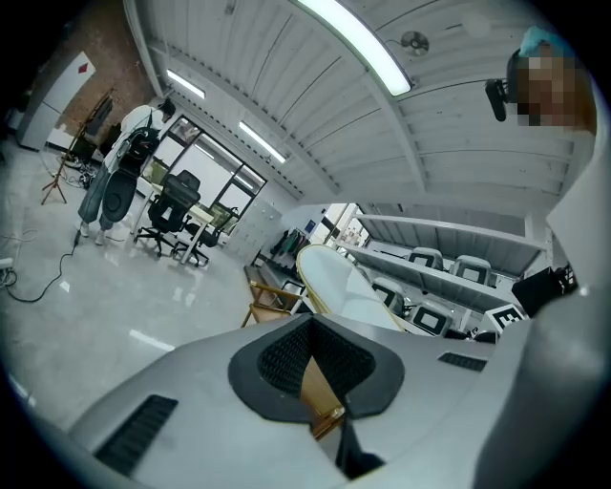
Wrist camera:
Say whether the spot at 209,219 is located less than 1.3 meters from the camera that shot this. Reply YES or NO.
NO
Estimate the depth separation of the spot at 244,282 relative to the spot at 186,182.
The camera's distance to the spot at 244,282 is greater than its distance to the spot at 186,182 by 1.29 meters.
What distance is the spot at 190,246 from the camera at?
The camera is separated from the spot at 190,246 by 1.72 meters.
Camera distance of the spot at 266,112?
The spot at 266,112 has a depth from the camera of 2.04 meters.
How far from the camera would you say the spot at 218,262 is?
The spot at 218,262 is at a depth of 2.71 meters.
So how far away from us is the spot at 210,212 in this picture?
The spot at 210,212 lies at roughly 3.66 meters from the camera.
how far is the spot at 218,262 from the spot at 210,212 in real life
The Euclidean distance from the spot at 210,212 to the spot at 218,262 measures 1.87 meters.
